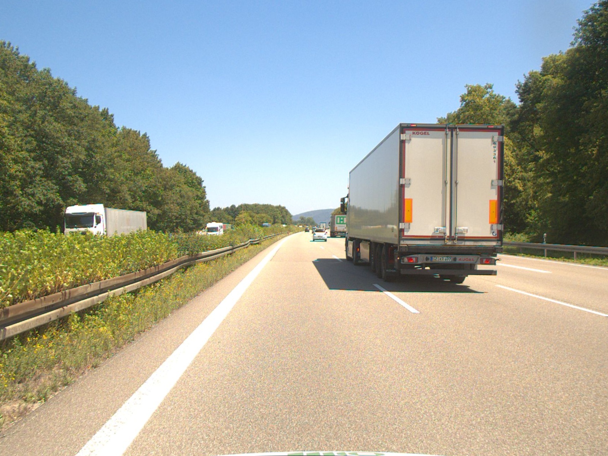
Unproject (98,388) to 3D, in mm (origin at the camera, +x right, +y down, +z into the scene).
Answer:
(-1950, 1461, 5846)

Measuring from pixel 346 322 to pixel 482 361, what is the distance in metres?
3.16

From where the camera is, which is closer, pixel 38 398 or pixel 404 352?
pixel 38 398

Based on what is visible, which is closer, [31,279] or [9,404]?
[9,404]

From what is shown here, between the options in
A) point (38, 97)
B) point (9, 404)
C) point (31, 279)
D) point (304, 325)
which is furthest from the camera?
point (38, 97)

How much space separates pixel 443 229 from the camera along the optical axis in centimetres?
1411

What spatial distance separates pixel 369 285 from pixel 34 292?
11.3 m

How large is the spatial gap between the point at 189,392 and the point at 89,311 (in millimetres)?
3745

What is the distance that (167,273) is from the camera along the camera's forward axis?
1375 cm

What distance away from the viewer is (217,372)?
21.2 feet

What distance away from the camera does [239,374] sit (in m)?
6.43

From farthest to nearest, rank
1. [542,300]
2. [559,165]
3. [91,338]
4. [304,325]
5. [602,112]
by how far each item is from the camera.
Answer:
1. [559,165]
2. [602,112]
3. [542,300]
4. [304,325]
5. [91,338]

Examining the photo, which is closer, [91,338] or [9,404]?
[9,404]

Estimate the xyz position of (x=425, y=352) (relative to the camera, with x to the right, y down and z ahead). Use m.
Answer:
(1.52, 1.48, 7.66)

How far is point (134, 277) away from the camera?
1055 centimetres

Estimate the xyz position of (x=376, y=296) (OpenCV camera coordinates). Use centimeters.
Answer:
(164, 150, 1400)

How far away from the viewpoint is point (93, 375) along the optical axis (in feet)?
20.7

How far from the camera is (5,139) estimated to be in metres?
53.0

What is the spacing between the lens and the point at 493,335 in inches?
355

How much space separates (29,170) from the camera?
57.4 meters

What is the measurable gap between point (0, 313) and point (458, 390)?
14.5 feet

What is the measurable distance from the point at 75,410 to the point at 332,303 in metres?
7.87

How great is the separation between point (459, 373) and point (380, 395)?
1329 millimetres
